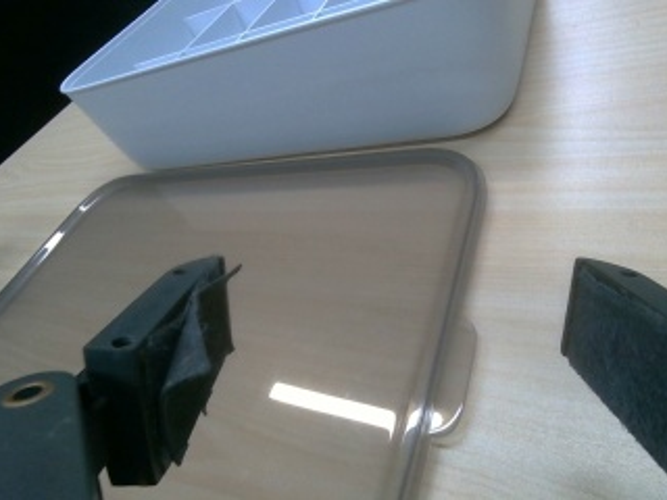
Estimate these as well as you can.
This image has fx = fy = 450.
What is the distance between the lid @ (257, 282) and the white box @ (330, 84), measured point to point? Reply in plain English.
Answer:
11.2 cm
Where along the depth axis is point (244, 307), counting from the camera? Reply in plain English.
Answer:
It's roughly 23.0 cm from the lens.
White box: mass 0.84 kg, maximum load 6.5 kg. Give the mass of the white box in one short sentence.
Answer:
The white box has a mass of 0.84 kg.
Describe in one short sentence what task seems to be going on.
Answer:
A gripper seems to be reaching for a translucent lid, perhaps to put it on the box.
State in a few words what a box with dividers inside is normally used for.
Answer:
Storing and sorting small items
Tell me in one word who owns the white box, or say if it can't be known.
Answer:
Unknown
